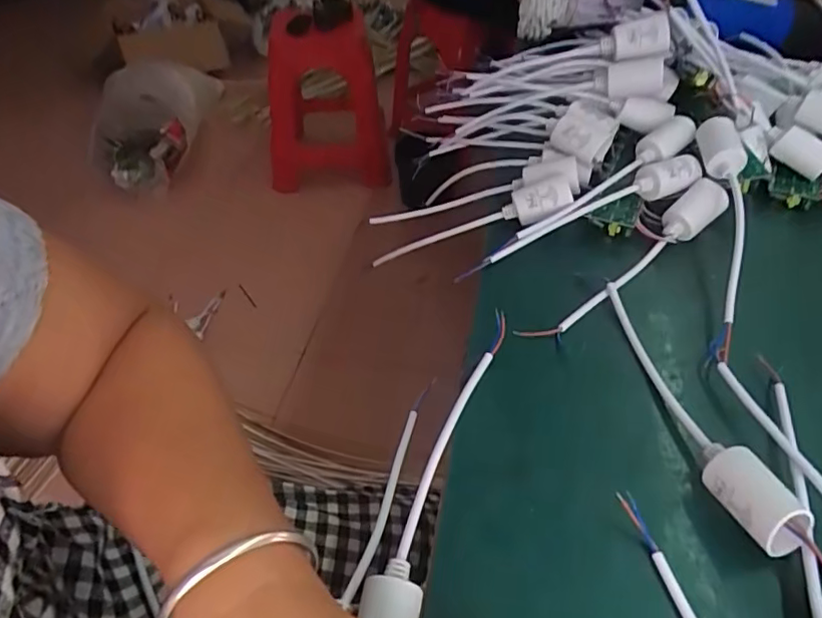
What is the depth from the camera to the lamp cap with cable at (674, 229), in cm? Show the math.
Opposite edges: (537, 338), (722, 187)
True span across the view ≈ 17.2 cm
Span in pixels = √((722 − 537)² + (338 − 187)²) = 239 px
Focal length ≈ 560 px
Distance = focal length × true span ÷ span in pixels = 560 × 17.2 ÷ 239 = 40.3 cm
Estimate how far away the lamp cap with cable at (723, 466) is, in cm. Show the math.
Opposite edges: (607, 293), (811, 530)
True span across the view ≈ 17.6 cm
Span in pixels = √((811 − 607)² + (530 − 293)²) = 313 px
Distance = focal length × true span ÷ span in pixels = 560 × 17.6 ÷ 313 = 31.5 cm
